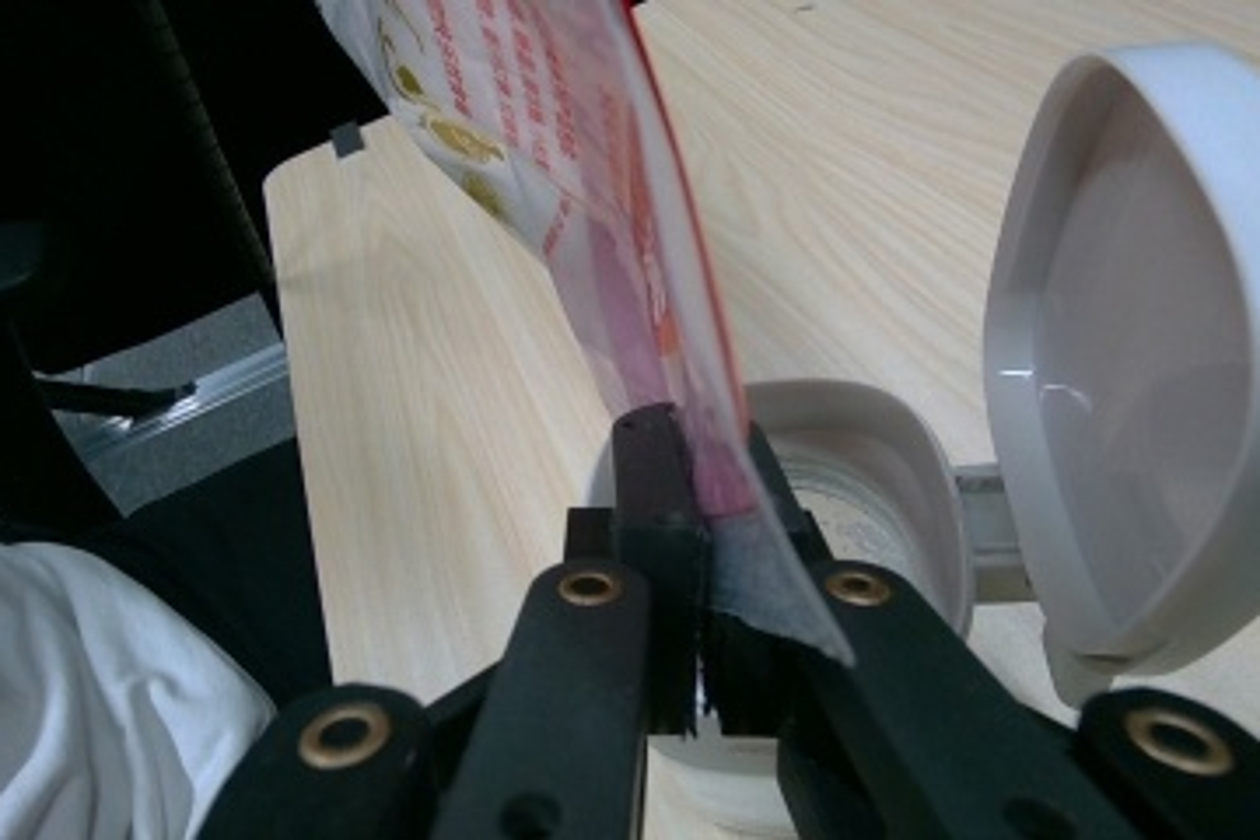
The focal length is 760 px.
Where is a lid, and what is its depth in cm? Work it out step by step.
Pixel: (1160, 351)
Opposite edges: (1170, 47), (1170, 670)
Size in the image = 670 - 47 = 623 px
Physical size ≈ 7.7 cm
Depth = focal length · physical size / size in the image = 760 · 7.7 / 623 = 9.4 cm
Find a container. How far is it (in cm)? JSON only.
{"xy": [866, 481], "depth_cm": 17.4}
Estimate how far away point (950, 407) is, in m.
0.277
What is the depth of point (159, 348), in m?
1.498
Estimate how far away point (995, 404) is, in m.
0.143
